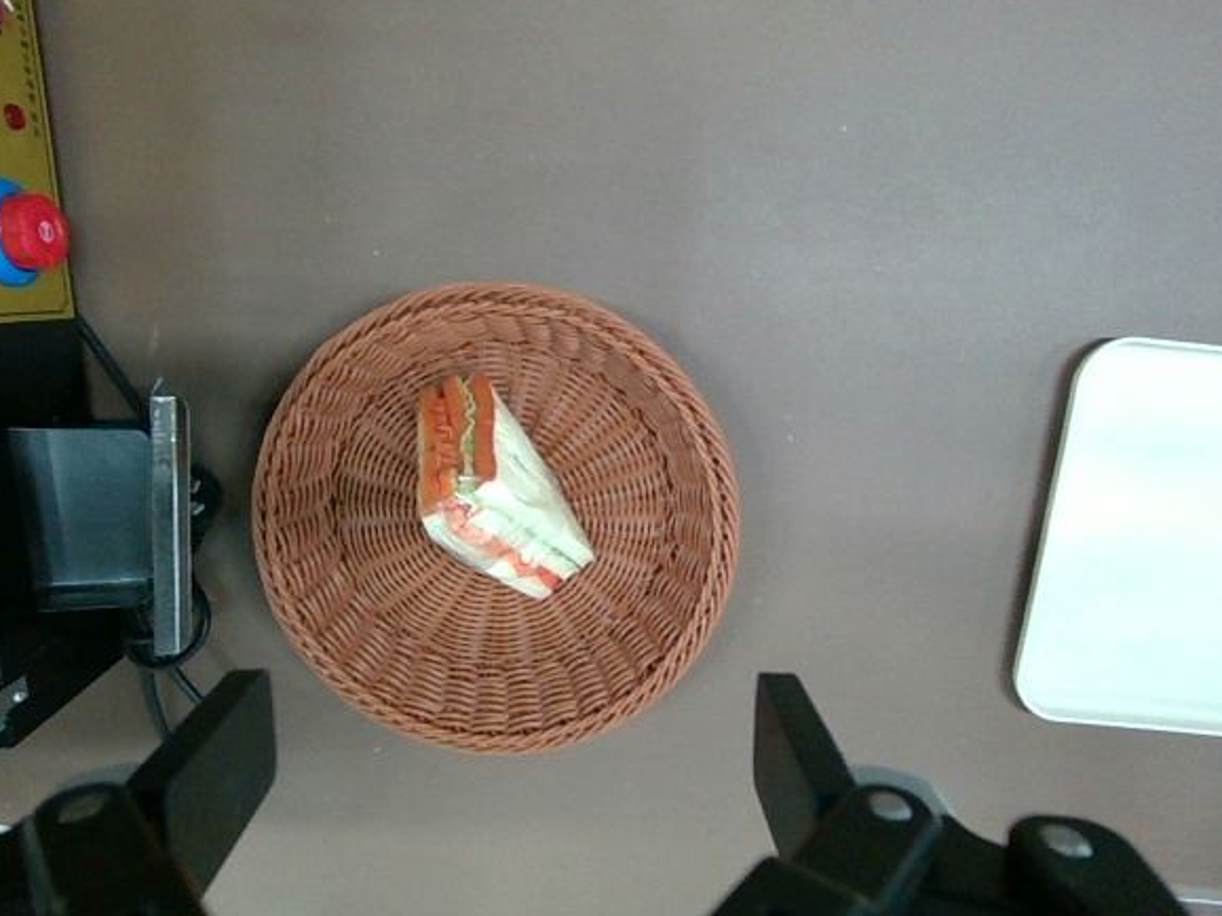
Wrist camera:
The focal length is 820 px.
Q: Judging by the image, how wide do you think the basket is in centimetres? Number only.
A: 28.9
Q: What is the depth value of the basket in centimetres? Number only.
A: 54.7
